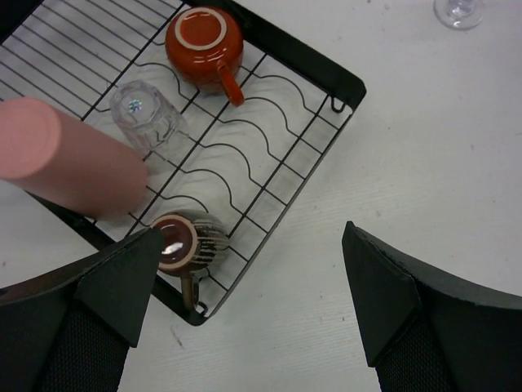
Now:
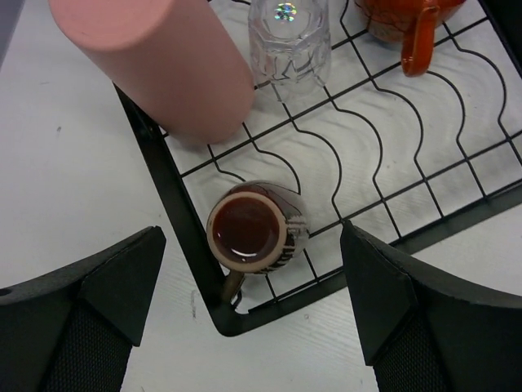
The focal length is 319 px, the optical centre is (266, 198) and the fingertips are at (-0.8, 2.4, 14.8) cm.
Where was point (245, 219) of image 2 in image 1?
[167, 234]
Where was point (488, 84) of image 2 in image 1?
[289, 89]
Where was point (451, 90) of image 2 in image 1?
[269, 102]
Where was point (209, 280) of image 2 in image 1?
[177, 306]
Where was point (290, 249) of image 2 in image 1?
[206, 239]
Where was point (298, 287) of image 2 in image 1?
[239, 275]
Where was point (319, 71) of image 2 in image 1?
[178, 129]
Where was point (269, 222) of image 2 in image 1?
[182, 228]
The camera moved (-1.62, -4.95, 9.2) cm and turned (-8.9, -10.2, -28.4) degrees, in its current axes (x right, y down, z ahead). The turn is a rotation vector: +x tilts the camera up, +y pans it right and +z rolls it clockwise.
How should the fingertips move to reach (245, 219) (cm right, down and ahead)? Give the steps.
Same point in image 1: (167, 234)
Lens distortion: small
Without the rotation = (167, 234) rotated by (8.9, 10.2, 28.4) degrees = (231, 150)
Shift in y = 150 - 219 = -69 px
Pixels from centre = 150 - 198 = -48 px
Depth = (focal length · move down - pixels from centre · move ahead) / shift = (319 · (-4.95) - (-48) · 9.2) / (-69) = (-1579.05 - (-441.6)) / (-69) = -1137.45 / (-69) = 16.5 cm
Right of the camera = (x - centre x) · depth / focal length = (245 - 266) · 16.5 / 319 = -1.1 cm
Down from the camera = (y - centre y) · depth / focal length = (219 - 198) · 16.5 / 319 = 1.1 cm
From the fingertips = (right, down, depth) - fingertips = (-1.1, 1.1, 16.5) - (-0.8, 2.4, 14.8) = (-0.3, -1.3, 1.7) cm
Between the fingers? no
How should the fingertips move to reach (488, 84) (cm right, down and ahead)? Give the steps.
Same point in image 1: (289, 89)
Lens distortion: small
Without the rotation = (289, 89) rotated by (8.9, 10.2, 28.4) degrees = (417, 68)
Shift in x = 417 - 488 = -71 px
Pixels from centre = 417 - 266 = 151 px
Depth = (focal length · move right - pixels from centre · move ahead) / shift = (319 · (-1.62) - 151 · 9.2) / (-71) = (-516.78 - 1389.2) / (-71) = -1905.98 / (-71) = 26.8 cm
Right of the camera ≈ 18.9 cm
Down from the camera ≈ -9.7 cm
From the fingertips = (right, down, depth) - fingertips = (18.9, -9.7, 26.8) - (-0.8, 2.4, 14.8) = (19.7, -12.1, 12.0) cm
Between the fingers? no
